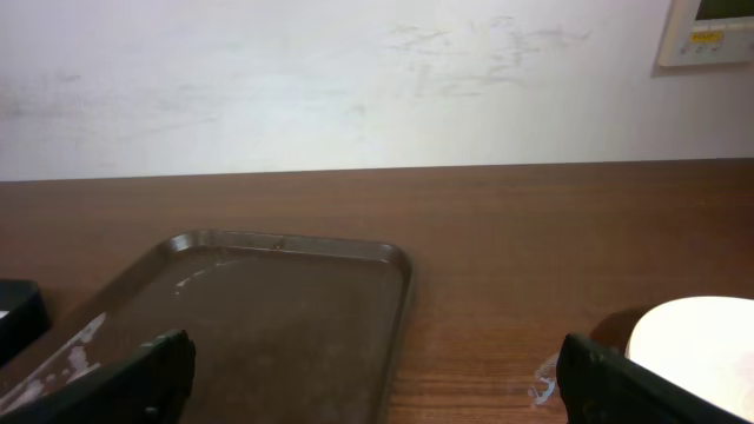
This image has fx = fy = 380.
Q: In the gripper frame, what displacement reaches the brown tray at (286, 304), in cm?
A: left 8.3 centimetres, down 15.9 centimetres, forward 21.9 centimetres
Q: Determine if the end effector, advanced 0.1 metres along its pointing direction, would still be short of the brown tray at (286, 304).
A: yes
